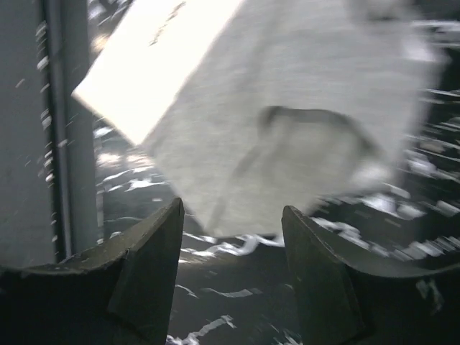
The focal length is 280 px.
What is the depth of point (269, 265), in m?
0.261
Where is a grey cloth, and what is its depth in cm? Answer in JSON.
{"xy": [295, 54], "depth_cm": 23.9}
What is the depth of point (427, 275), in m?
0.041
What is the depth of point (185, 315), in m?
0.268
